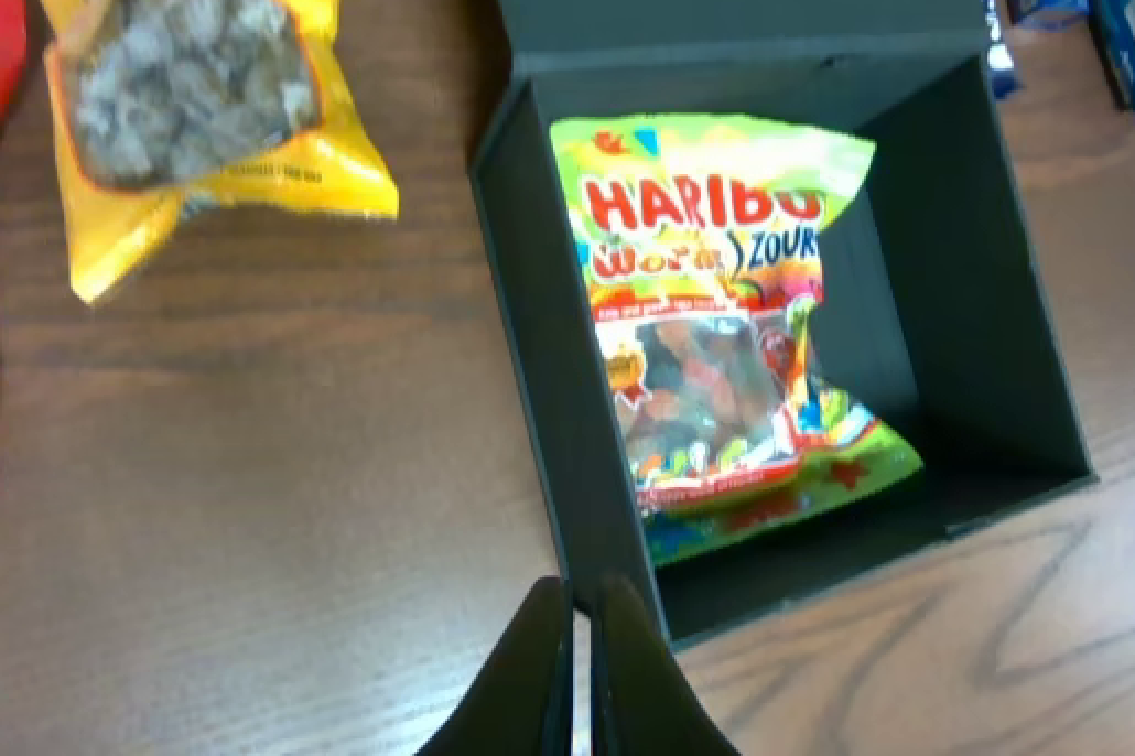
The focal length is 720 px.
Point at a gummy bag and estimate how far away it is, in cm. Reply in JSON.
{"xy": [199, 87], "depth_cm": 22.4}
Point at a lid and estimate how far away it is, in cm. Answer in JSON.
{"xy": [596, 14], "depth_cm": 22.6}
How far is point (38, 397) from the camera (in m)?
0.233
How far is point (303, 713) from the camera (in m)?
0.248
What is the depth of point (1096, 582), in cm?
37.9
